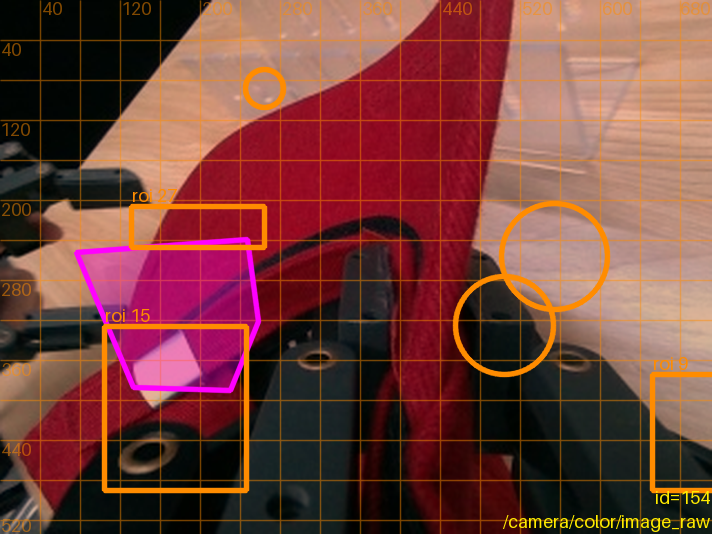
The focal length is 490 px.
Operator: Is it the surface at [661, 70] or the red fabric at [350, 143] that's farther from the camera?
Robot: The surface at [661, 70]
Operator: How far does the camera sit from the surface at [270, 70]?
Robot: 12.6 inches
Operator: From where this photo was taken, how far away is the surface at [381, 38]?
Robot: 13.5 inches
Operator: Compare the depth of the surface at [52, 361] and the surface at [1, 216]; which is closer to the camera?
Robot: The surface at [1, 216]
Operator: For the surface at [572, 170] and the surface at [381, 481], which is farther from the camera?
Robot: The surface at [572, 170]
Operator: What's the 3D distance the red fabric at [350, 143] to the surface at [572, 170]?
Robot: 4.4 inches
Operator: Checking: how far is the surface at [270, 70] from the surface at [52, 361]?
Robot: 10.9 inches
